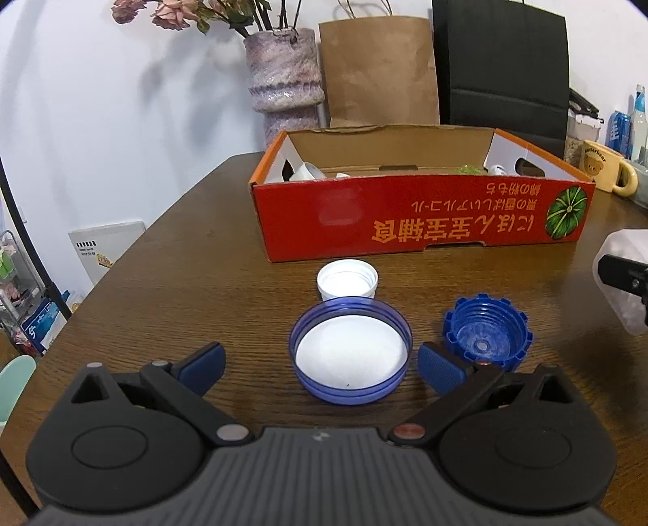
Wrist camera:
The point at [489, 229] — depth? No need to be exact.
About 23 cm
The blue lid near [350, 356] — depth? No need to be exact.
About 17 cm
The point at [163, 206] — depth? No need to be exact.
About 74 cm
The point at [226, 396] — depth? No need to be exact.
About 15 cm
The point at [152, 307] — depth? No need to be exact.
About 22 cm
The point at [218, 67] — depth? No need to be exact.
About 52 cm
